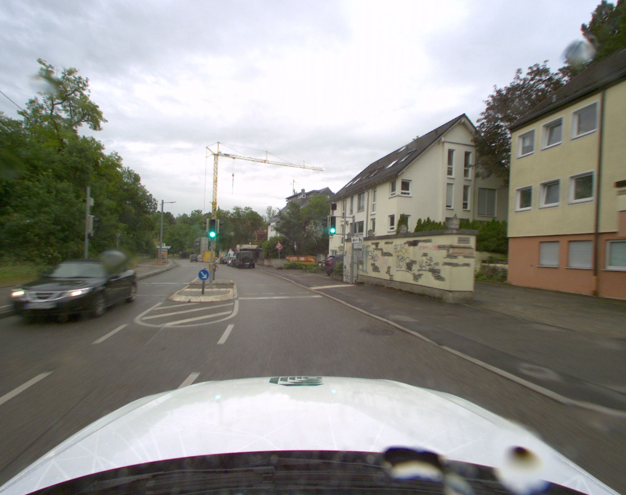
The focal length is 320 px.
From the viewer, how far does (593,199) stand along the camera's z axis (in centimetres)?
1331

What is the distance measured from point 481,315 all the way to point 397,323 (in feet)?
7.46

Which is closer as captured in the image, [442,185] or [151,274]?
[151,274]

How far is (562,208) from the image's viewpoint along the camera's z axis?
47.7ft

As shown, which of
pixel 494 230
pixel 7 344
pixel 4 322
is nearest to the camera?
pixel 7 344

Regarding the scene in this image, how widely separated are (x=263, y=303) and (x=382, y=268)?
20.6 feet

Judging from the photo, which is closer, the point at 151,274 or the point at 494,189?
the point at 151,274

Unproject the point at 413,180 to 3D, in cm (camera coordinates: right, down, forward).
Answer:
(792, -527, 2660)

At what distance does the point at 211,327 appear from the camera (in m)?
6.69

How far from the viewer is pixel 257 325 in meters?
7.10

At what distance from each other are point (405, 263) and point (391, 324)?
5.84 meters

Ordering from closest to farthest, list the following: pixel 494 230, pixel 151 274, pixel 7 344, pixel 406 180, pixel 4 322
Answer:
pixel 7 344
pixel 4 322
pixel 494 230
pixel 151 274
pixel 406 180

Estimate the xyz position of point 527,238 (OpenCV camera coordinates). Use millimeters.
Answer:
(10225, -388, 16314)

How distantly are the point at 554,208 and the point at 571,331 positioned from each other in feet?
34.8

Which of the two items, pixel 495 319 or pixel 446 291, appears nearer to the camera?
pixel 495 319

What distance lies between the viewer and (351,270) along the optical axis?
1628cm

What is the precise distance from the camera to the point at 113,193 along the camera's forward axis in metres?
50.2

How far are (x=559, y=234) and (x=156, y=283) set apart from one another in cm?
1956

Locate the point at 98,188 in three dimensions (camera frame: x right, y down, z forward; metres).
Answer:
(-18.37, -4.90, 26.36)

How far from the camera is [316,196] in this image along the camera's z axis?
52.8m

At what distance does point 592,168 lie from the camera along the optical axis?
13.4 metres

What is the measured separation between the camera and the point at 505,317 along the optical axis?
786cm

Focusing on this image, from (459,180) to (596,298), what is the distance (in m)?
17.3
